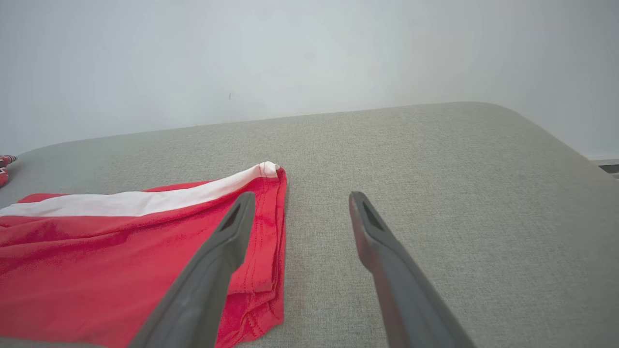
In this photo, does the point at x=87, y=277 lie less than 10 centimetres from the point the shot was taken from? No
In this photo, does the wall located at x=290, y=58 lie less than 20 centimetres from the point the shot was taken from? No
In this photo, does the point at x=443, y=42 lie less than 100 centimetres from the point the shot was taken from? Yes
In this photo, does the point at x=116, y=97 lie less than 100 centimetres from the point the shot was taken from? Yes
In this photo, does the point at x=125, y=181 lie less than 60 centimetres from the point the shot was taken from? Yes
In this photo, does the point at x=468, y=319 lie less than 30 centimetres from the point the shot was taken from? Yes
